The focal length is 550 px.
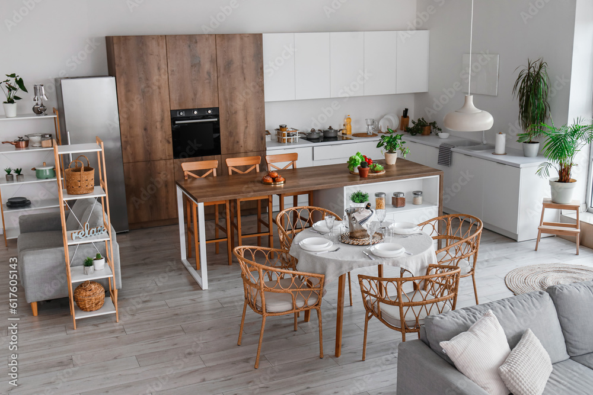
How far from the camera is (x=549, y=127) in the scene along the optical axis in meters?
5.99

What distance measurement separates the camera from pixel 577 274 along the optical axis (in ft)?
17.3

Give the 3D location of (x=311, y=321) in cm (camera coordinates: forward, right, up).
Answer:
(470, 12, -106)

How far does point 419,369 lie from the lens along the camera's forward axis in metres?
3.00

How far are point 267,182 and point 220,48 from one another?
223 cm

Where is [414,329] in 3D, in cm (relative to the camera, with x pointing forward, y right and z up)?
(371, 79, -89)

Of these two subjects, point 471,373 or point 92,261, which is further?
point 92,261

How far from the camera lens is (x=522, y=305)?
10.9 ft

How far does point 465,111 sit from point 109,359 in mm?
3244

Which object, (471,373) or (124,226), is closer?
(471,373)

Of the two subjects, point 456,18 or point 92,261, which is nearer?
point 92,261

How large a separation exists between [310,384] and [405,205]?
2832 millimetres

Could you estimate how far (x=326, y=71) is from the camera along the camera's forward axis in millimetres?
7730

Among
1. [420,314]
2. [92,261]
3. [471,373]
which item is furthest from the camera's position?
[92,261]

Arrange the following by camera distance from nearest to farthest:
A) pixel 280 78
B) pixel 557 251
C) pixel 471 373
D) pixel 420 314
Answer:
pixel 471 373 < pixel 420 314 < pixel 557 251 < pixel 280 78

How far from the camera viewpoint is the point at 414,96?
8812 mm

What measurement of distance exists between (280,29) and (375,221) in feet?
14.4

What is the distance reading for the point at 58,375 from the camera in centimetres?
397

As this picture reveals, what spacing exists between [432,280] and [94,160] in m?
4.54

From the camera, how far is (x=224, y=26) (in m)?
7.46

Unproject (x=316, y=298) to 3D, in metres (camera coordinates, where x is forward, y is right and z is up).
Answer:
(4.04, 0.15, -0.74)

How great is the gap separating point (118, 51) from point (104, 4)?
0.84 meters

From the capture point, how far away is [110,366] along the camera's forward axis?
4.07m
